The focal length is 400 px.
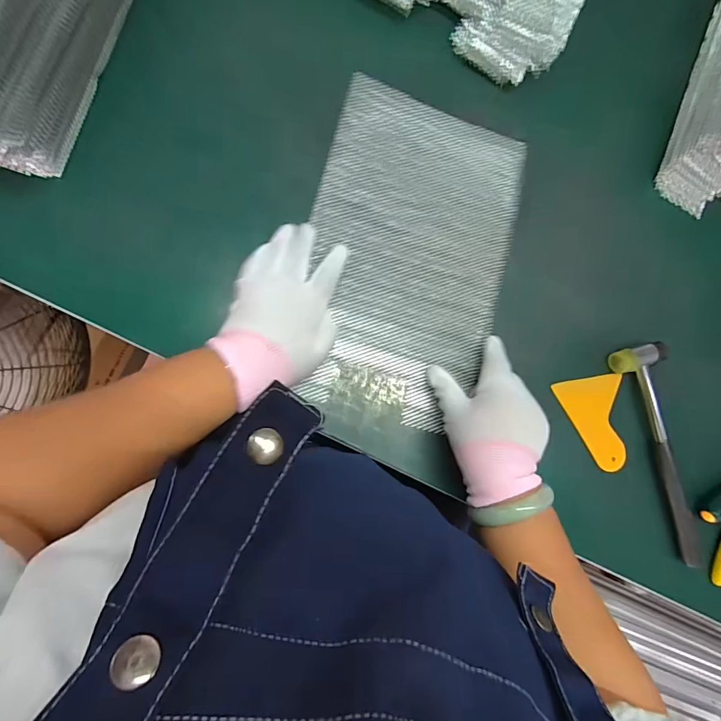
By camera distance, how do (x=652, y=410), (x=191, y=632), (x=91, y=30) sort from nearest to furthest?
1. (x=191, y=632)
2. (x=91, y=30)
3. (x=652, y=410)

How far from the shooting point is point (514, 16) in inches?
15.76

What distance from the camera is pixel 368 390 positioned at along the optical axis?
38.7 cm

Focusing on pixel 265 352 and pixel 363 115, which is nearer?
pixel 265 352

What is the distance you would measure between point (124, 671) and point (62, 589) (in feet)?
0.139

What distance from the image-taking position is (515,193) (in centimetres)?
42.7

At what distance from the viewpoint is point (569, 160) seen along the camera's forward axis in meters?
0.477

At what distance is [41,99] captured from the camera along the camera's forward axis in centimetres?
32.1

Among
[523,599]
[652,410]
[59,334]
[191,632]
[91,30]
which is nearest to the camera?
[191,632]

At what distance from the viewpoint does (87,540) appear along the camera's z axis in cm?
17.9

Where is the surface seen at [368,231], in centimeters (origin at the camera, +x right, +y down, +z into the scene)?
(0.8, -13.0, 40.0)

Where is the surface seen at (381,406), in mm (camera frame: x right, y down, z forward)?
(21, 45, 387)

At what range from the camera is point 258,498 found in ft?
0.517

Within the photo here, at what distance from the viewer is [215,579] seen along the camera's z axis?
0.142 m

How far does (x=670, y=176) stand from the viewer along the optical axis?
458mm

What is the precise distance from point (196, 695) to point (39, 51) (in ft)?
1.428

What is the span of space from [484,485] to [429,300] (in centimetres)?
18.3

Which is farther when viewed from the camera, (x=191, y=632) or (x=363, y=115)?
(x=363, y=115)

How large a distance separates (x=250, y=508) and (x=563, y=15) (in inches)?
20.80

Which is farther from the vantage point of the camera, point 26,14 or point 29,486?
point 26,14

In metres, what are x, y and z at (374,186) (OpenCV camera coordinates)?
(0.014, -0.176, 0.403)

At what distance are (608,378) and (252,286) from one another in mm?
380

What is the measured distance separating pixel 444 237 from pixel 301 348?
0.196 m
